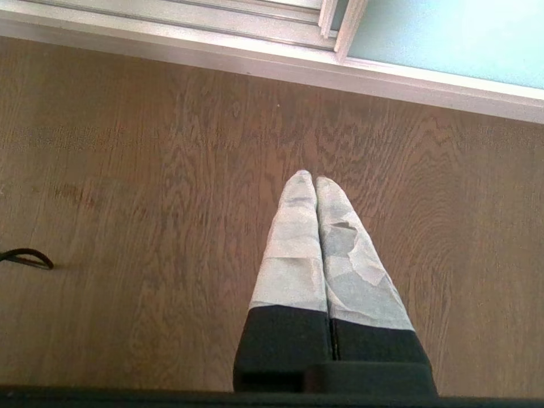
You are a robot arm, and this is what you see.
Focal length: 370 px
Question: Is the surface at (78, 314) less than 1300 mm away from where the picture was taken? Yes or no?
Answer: Yes

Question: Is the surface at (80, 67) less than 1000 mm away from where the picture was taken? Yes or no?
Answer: Yes

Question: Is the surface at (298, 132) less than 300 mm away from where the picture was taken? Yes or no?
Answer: No

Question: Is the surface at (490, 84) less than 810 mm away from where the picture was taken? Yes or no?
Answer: Yes

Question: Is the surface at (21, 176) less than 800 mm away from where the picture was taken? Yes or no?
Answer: Yes

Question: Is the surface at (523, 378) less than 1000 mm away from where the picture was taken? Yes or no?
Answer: Yes

